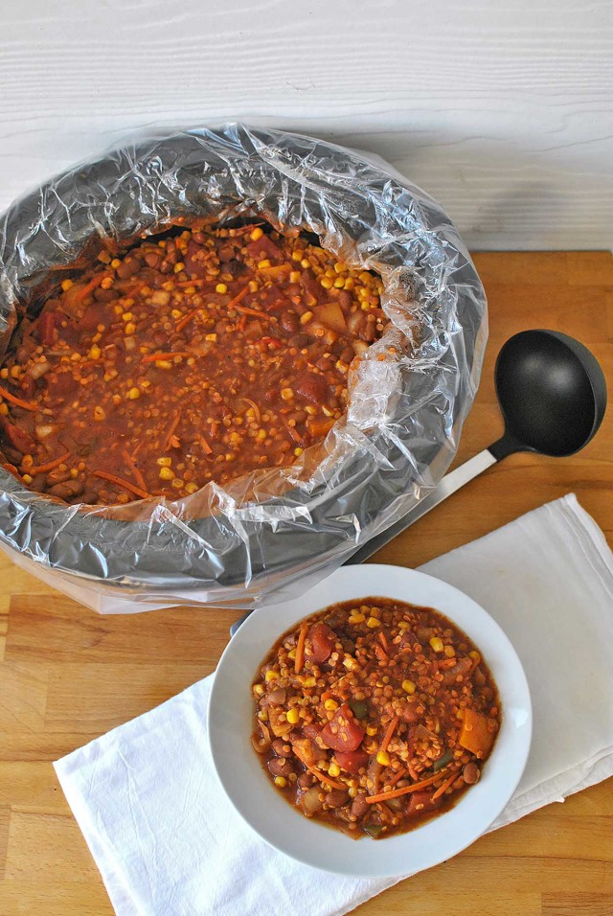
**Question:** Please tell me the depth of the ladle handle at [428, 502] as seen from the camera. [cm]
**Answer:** 86.5 centimeters

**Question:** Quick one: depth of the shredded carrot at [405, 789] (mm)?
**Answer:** 797 millimeters

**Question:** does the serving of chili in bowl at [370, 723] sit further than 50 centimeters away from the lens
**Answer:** Yes

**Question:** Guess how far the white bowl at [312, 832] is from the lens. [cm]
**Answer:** 80.3 centimeters

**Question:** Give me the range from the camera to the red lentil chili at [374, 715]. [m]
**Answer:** 0.810 meters

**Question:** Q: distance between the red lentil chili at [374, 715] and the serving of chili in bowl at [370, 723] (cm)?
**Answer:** 0.6 centimeters

